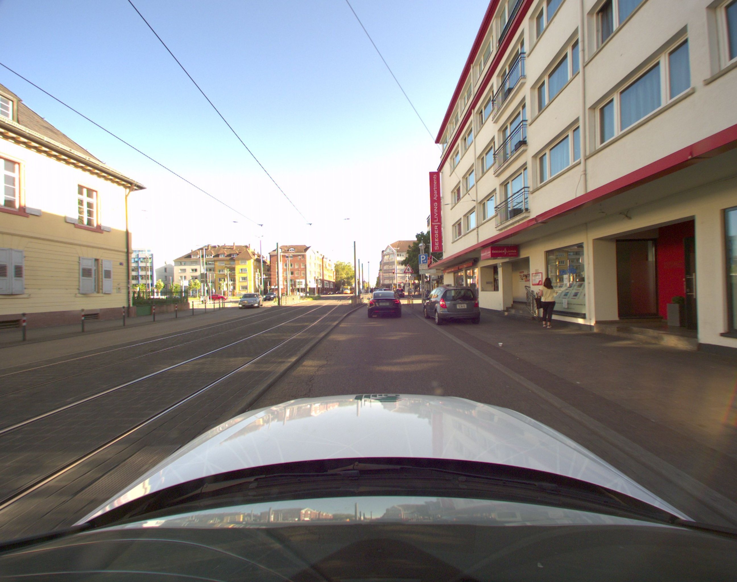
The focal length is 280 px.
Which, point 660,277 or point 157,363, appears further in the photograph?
point 660,277

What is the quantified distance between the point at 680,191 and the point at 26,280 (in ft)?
79.0

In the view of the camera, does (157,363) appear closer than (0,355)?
Yes

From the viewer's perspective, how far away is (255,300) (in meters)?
27.0

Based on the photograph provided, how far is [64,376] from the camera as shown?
5.17 metres

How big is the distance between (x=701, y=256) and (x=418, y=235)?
4288cm

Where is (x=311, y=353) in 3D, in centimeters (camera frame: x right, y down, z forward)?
(-153, 155, 676)

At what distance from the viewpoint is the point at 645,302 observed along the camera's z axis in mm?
8800

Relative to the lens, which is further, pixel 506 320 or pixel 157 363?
pixel 506 320

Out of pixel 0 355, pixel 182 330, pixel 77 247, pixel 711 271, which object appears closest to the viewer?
pixel 711 271

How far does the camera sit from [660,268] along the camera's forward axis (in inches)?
327

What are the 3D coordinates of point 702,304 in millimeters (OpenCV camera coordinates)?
(6684, 302, 5608)

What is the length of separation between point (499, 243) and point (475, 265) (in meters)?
5.82

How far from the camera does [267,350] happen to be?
695 cm

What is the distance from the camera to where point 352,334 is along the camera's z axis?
9657 millimetres

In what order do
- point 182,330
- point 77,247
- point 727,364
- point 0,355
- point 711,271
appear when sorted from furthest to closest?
point 77,247 > point 182,330 > point 0,355 > point 711,271 > point 727,364

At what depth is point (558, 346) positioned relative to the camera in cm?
651

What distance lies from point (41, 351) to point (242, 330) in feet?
18.3

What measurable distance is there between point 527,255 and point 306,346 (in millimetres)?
10041

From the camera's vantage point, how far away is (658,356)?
5303 mm

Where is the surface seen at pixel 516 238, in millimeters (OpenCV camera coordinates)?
(5806, -2044, 11197)

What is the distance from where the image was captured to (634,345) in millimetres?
6328

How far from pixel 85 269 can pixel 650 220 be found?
24.6 metres
